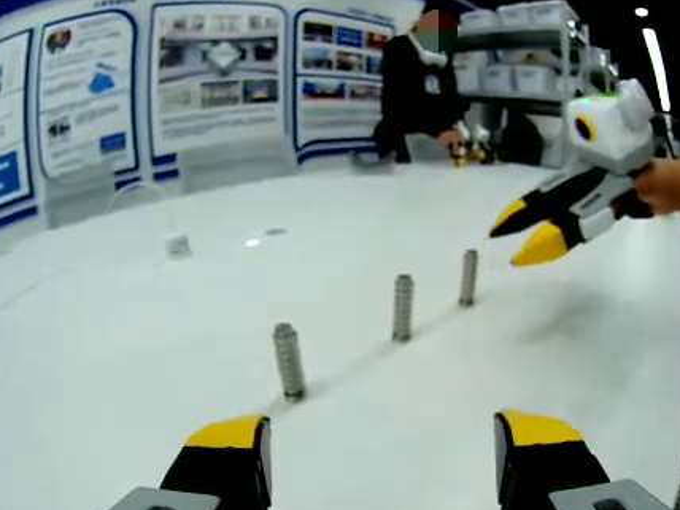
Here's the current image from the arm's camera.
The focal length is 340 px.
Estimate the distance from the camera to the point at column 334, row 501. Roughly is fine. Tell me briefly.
I'd say 14 cm.
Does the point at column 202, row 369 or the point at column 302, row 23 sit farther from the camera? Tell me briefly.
It would be the point at column 302, row 23.
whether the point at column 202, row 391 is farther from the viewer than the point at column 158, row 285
No
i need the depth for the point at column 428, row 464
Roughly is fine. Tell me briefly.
That's 16 cm.
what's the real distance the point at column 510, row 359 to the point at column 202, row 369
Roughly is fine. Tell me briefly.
25 cm
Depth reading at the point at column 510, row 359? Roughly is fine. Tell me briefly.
About 24 cm from the camera.
